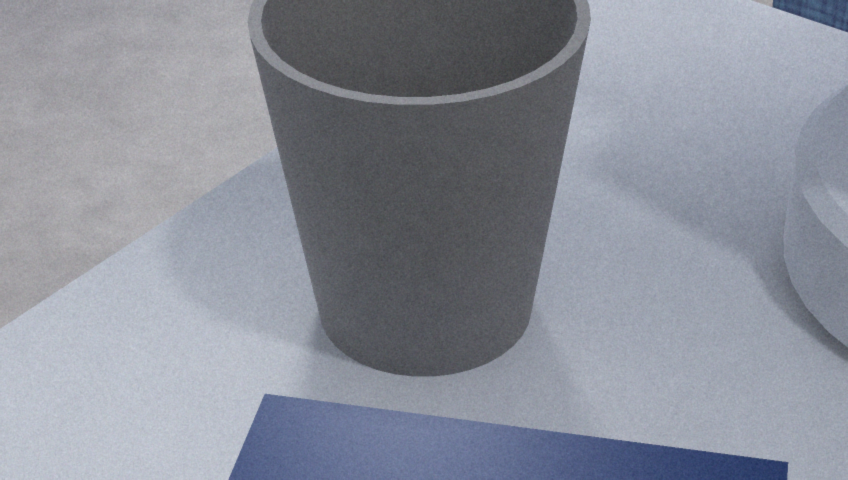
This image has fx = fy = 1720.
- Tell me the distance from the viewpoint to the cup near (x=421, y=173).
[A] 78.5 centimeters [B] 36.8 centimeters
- B
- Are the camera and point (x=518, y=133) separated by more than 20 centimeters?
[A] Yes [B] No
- A
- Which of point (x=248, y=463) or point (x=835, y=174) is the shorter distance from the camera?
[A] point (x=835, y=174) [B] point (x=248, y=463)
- B
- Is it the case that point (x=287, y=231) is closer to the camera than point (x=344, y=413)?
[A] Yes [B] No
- B
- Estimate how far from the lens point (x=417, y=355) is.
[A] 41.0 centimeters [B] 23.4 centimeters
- A
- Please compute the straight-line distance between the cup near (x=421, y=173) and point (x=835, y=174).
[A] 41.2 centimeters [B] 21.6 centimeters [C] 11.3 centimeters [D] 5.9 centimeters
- C
